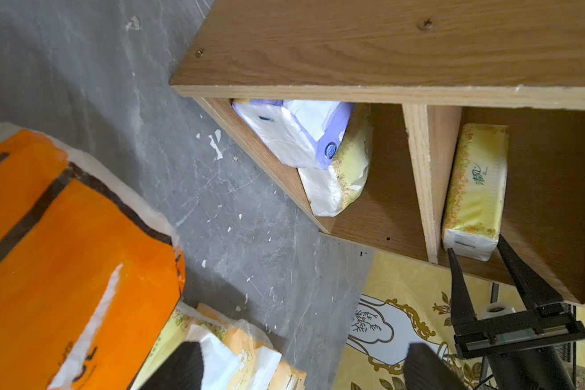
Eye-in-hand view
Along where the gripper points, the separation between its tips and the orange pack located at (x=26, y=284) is 10 mm.
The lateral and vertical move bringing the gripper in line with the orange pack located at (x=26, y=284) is 87 mm to the left and 20 mm up.
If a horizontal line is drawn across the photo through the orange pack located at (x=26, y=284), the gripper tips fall below it.
